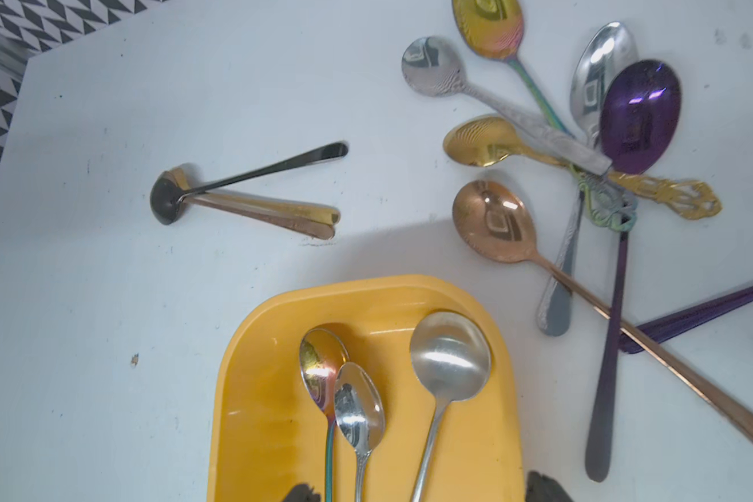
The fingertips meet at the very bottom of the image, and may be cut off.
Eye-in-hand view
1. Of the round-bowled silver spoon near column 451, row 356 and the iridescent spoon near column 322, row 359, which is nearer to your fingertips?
The round-bowled silver spoon
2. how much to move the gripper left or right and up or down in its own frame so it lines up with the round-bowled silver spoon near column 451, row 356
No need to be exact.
Right 26 mm, down 37 mm
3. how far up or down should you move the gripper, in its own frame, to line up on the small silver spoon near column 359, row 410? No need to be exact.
Down 81 mm
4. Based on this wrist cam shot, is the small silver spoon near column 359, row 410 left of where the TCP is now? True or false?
True
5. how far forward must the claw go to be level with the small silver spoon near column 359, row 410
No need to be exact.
107 mm
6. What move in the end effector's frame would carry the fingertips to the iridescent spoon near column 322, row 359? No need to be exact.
Left 47 mm, down 59 mm, forward 124 mm
